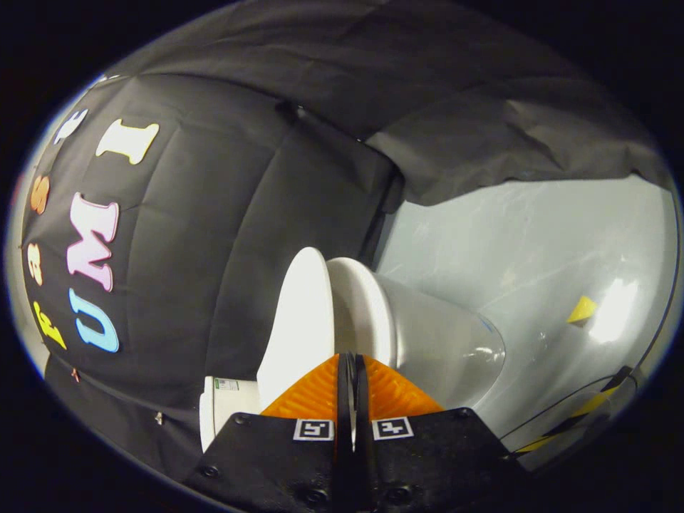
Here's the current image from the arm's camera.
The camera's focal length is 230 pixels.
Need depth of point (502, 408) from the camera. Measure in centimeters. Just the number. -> 26.0
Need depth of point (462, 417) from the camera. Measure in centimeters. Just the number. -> 5.6
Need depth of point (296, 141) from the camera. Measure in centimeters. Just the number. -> 60.8
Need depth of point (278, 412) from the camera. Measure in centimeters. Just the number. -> 7.3
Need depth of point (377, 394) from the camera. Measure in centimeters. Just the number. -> 8.9
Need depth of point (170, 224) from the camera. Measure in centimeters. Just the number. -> 54.3
